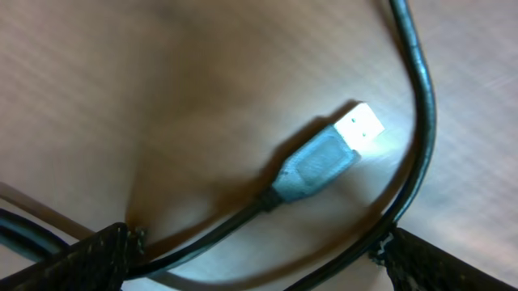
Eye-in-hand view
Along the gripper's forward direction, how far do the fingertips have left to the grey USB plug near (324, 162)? 0.011 m
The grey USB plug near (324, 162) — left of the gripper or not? No
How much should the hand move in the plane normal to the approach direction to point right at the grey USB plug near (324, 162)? Right by 0.024 m, then up by 0.026 m
